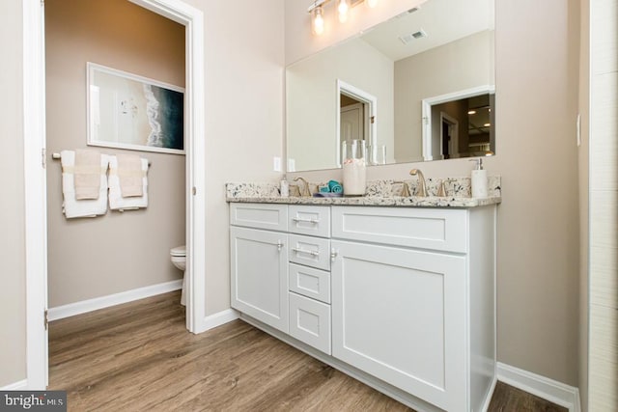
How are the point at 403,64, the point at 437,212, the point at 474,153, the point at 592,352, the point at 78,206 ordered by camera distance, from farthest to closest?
the point at 78,206, the point at 403,64, the point at 474,153, the point at 437,212, the point at 592,352

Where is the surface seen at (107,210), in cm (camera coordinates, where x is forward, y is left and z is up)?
(238, 165, -4)

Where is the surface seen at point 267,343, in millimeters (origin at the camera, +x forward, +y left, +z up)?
(1786, 252, -849)

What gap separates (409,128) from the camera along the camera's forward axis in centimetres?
176

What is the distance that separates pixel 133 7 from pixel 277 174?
1.97 m

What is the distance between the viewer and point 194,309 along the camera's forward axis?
1916mm

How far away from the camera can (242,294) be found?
2000 mm

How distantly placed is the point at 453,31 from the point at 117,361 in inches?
101

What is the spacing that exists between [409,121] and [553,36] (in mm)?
709

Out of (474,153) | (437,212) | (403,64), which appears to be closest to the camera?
(437,212)

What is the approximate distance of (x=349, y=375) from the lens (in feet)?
4.78

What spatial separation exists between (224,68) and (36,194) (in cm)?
134

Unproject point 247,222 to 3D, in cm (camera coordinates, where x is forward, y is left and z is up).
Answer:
(195, 41, -11)

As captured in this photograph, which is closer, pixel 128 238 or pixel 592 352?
pixel 592 352

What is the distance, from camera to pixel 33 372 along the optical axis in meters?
1.33

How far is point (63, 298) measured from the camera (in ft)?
7.17

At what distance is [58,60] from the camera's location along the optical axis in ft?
7.10

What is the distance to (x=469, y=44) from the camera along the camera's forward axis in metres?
1.50

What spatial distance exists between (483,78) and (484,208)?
0.71 meters

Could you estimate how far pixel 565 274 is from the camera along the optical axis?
1.25m

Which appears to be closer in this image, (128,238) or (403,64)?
(403,64)

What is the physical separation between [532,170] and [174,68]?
302 centimetres

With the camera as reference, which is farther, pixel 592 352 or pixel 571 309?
pixel 571 309
